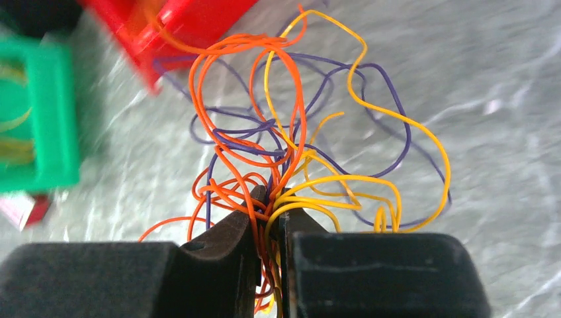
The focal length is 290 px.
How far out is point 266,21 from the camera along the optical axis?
8.85 inches

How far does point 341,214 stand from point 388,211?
3.7 cm

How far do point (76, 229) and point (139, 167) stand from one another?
0.369 ft

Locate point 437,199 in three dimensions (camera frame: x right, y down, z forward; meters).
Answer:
(0.117, 0.032, 0.220)

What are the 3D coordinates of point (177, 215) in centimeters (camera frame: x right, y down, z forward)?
(-10.3, 5.5, 27.3)

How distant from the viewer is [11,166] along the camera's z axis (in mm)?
270

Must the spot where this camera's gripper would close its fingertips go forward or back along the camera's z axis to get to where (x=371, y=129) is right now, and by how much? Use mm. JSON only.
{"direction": "forward", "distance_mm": 73}

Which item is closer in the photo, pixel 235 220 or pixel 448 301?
pixel 448 301

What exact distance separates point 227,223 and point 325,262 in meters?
0.066

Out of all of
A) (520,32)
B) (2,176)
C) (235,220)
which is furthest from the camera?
(2,176)

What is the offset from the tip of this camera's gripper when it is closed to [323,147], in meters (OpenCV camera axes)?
(0.037, -0.027, 0.083)

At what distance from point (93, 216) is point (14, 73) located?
0.151m

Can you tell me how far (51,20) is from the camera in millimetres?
235

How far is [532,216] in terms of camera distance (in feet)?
0.682

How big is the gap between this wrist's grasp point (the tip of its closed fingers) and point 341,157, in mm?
97

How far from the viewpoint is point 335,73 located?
0.724 feet

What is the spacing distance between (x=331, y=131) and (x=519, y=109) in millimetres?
132

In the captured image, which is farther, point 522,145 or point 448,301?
point 522,145

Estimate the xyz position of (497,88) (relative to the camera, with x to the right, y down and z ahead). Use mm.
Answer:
(148, -48, 199)

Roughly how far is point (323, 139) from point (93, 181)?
0.770 ft

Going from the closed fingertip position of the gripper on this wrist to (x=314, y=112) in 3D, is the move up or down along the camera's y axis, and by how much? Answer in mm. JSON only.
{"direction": "up", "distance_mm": 54}

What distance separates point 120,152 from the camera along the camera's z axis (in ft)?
0.902

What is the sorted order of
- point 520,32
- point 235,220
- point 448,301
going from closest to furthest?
point 448,301 < point 235,220 < point 520,32

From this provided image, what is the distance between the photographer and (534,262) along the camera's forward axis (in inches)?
8.38

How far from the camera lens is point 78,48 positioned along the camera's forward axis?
26.5cm

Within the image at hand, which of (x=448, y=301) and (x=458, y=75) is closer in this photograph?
(x=448, y=301)

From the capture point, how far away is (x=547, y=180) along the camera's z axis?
0.663 feet
